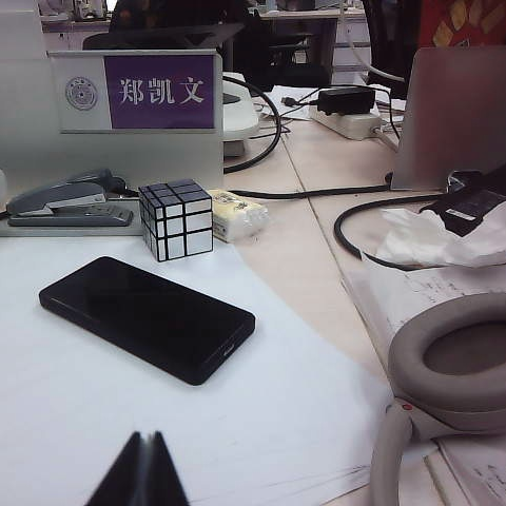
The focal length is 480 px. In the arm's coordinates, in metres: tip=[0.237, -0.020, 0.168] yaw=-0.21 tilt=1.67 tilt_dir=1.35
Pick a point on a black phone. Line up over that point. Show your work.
Black phone: pixel (147, 316)
Going straight down, the gripper lands: below the image
Gap right in the image ≈ -0.035 m
Gap up in the image ≈ 0.237 m
Image right, in the arm's axes = (cos(yaw), sin(yaw)) = (cos(-0.21), sin(-0.21)) = (0.978, -0.208)
Image up, in the arm's axes = (-sin(yaw), cos(yaw)) = (0.208, 0.978)
Move = gap right × image right + gap up × image up = -0.035 × (0.978, -0.208) + 0.237 × (0.208, 0.978) = (0.015, 0.239) m
Goal = tip + move = (0.237, -0.020) + (0.015, 0.239) = (0.252, 0.219) m
Length of the move = √(0.015² + 0.239²) = 0.239 m
Lined up to begin with (within 0.02 m)? 0.239 ≥ 0.02, so no
